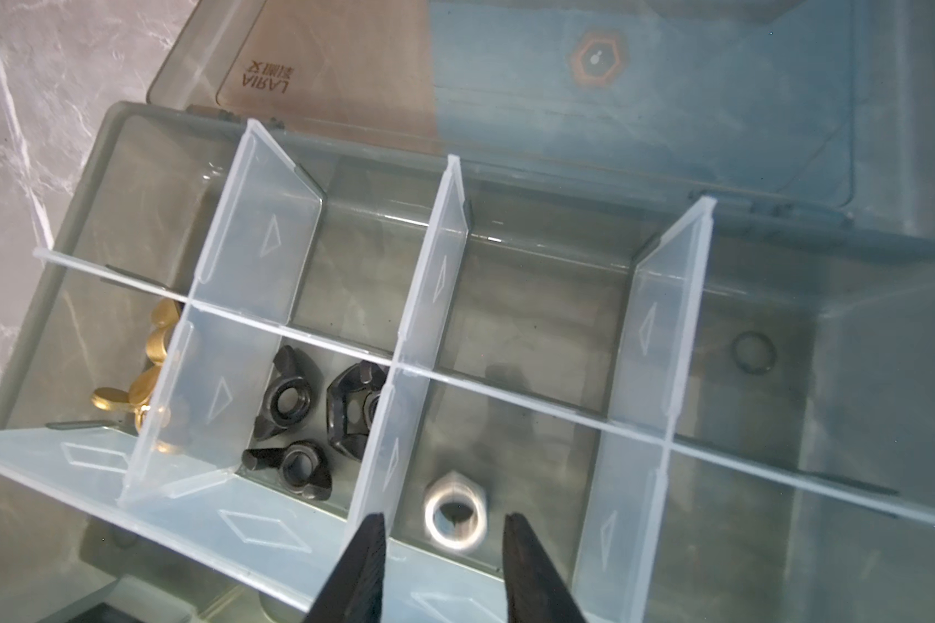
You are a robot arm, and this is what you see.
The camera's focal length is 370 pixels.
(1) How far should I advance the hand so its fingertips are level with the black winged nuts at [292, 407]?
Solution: 2.7 in
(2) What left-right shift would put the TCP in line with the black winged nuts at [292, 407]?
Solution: Left: 2.5 in
